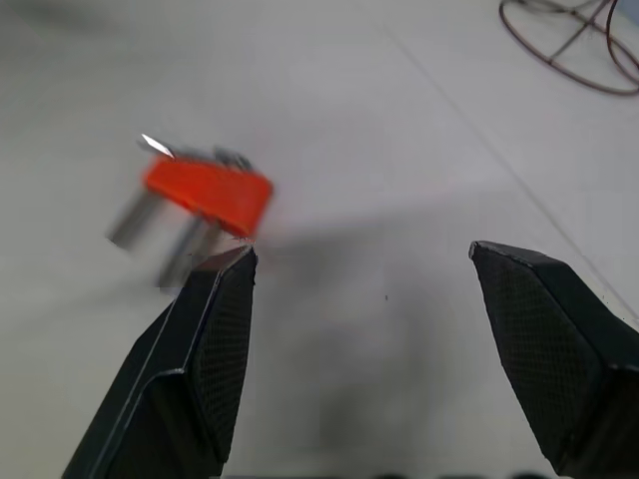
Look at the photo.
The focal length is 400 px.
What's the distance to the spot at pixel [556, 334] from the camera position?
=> The depth is 2.6 inches.
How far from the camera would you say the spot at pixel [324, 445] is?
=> It's roughly 4.7 inches from the lens.
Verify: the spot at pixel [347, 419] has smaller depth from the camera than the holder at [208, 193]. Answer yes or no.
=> Yes.
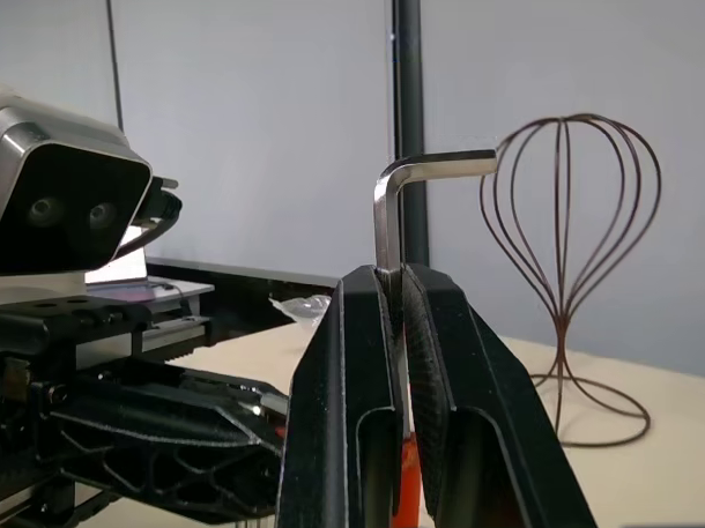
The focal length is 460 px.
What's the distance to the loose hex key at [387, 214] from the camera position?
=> The depth is 3.8 inches.
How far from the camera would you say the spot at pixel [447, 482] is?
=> It's roughly 2.5 inches from the lens.
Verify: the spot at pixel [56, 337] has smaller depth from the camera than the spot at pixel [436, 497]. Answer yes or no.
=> No.
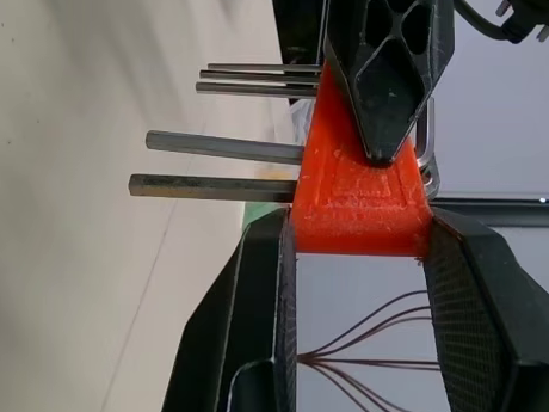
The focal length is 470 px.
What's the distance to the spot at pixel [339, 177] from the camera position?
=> The depth is 3.8 inches.
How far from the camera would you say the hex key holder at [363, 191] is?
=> It's roughly 3.7 inches from the lens.
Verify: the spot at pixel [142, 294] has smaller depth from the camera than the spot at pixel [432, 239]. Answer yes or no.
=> No.
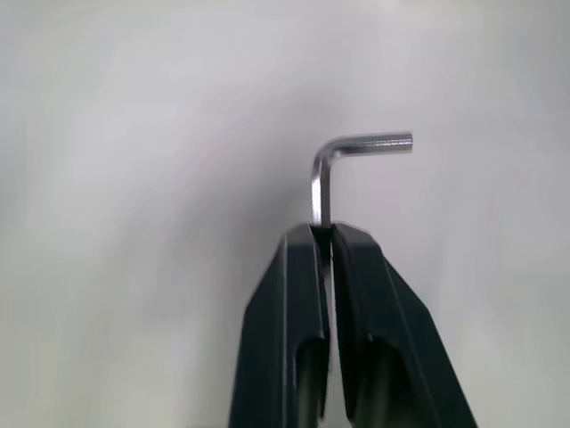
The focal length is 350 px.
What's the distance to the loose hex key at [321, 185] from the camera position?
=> The depth is 3.7 inches.
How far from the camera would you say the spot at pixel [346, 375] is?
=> It's roughly 2.8 inches from the lens.
